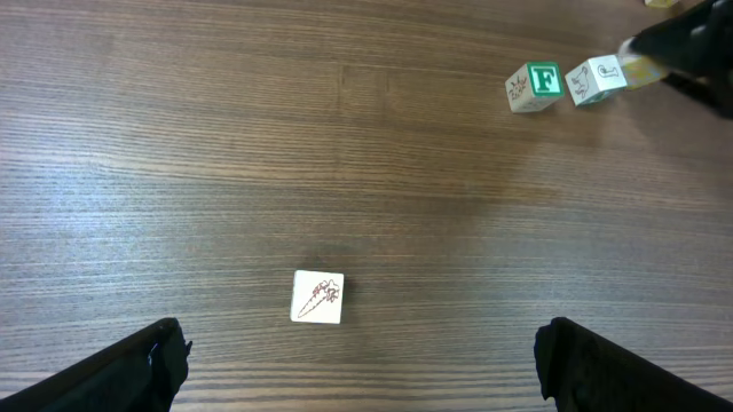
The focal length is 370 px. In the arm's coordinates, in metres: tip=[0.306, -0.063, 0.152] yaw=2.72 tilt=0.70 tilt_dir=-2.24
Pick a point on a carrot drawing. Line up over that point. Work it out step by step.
Carrot drawing: at (317, 296)
Where the gripper would land: (320, 309)
Error right in the image ~ -0.002 m
Error up in the image ~ 0.007 m
Image right, in the arm's axes = (cos(yaw), sin(yaw)) = (cos(2.72), sin(2.72)) = (-0.912, 0.409)
Image up, in the arm's axes = (-sin(yaw), cos(yaw)) = (-0.409, -0.912)
Move = error right * image right + error up * image up = -0.002 * (-0.912, 0.409) + 0.007 * (-0.409, -0.912) = (-0.001, -0.007) m
New position = tip + move = (0.306, -0.063) + (-0.001, -0.007) = (0.305, -0.070) m
Distance to move = sqrt((-0.001)**2 + (-0.007)**2) = 0.007 m
Lined up before moving (within 0.02 m)? 0.007 < 0.02, so yes
